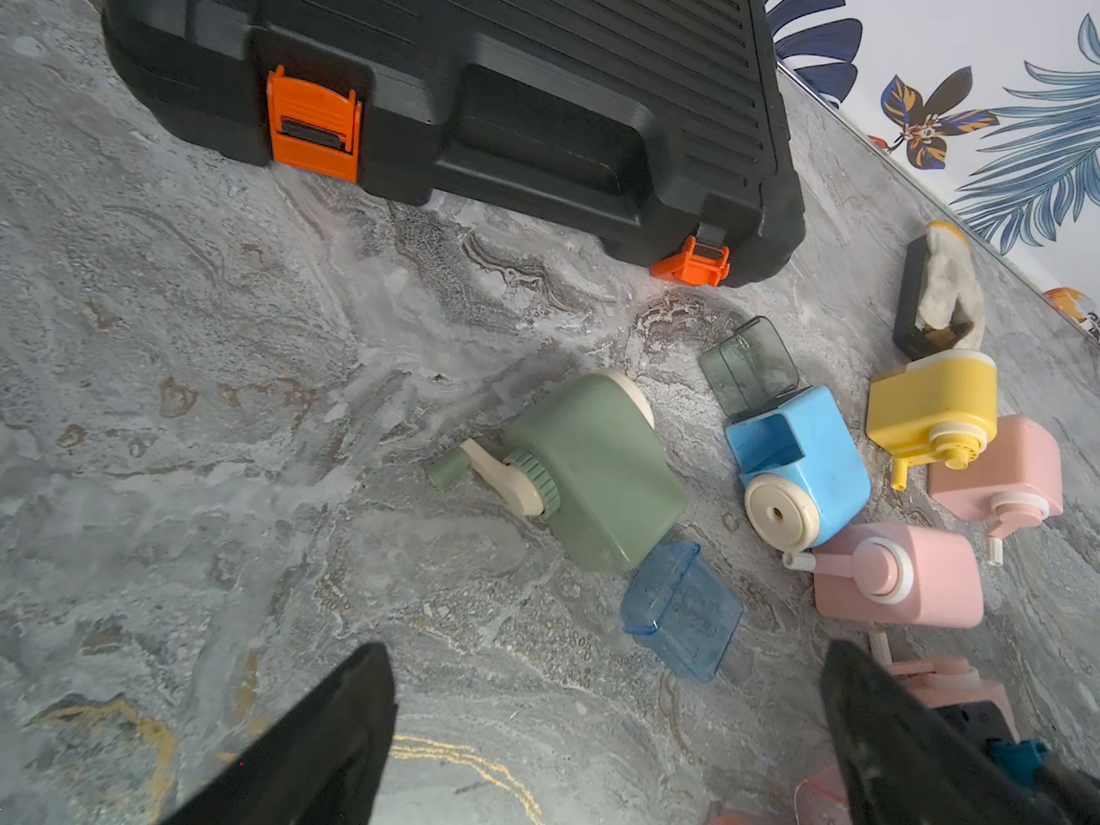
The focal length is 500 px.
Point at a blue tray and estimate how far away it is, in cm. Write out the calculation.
Pixel: (678, 610)
Endpoints: (652, 651), (716, 574)
Apparent size = sqrt((716 - 652)**2 + (651 - 574)**2) = 100 px
Real size ~ 5.2 cm
Distance from the camera = focal length * real size / apparent size = 500 * 5.2 / 100 = 26.0 cm
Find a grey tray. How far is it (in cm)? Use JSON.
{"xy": [747, 363], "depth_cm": 37.3}
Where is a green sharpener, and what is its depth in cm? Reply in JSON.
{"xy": [595, 470], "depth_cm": 23.0}
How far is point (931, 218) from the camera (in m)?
0.588
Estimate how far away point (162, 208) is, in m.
0.229
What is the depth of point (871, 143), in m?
0.620
